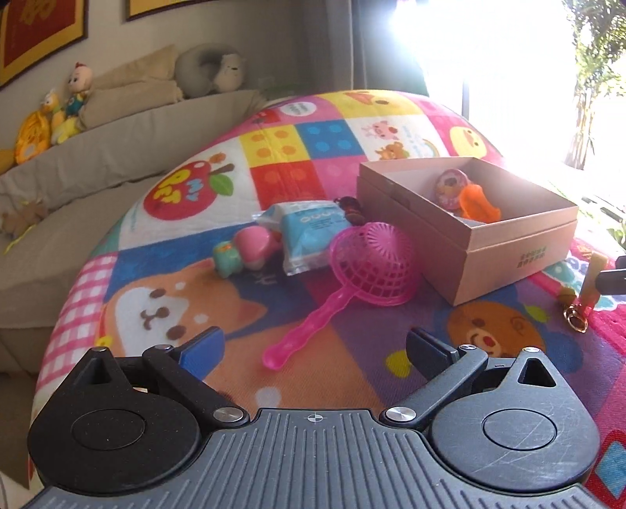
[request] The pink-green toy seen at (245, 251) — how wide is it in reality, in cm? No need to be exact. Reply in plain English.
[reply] The width of the pink-green toy seen at (245, 251) is 4 cm.
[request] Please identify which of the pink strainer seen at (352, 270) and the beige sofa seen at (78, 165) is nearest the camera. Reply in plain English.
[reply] Comparing the pink strainer seen at (352, 270) with the beige sofa seen at (78, 165), the nearer to the camera is the pink strainer.
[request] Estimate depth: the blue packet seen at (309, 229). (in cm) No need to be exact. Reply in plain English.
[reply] The camera is separated from the blue packet seen at (309, 229) by 26 cm.
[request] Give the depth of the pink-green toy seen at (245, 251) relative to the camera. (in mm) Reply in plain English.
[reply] The depth of the pink-green toy seen at (245, 251) is 263 mm.
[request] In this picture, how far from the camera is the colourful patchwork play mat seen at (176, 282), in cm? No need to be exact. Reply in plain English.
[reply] The colourful patchwork play mat seen at (176, 282) lies at roughly 27 cm from the camera.
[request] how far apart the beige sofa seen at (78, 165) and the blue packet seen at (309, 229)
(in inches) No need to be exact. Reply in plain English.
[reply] The beige sofa seen at (78, 165) and the blue packet seen at (309, 229) are 48 in apart.
